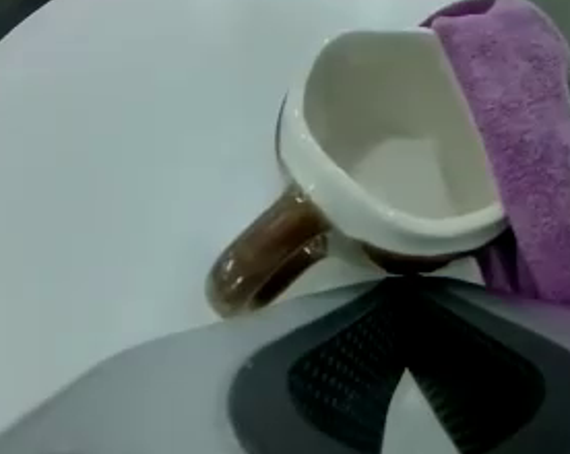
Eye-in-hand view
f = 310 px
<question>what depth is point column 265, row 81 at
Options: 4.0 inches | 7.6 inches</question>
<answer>7.6 inches</answer>
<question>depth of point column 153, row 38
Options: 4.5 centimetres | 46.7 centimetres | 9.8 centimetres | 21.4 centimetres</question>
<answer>21.4 centimetres</answer>
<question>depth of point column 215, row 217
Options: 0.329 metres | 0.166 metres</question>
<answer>0.166 metres</answer>
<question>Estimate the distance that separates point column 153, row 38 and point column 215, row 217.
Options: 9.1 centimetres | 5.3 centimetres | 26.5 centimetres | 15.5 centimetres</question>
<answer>15.5 centimetres</answer>
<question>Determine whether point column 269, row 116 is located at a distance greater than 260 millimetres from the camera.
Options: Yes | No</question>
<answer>No</answer>
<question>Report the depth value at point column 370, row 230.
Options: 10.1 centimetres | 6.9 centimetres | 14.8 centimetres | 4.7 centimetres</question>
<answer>10.1 centimetres</answer>
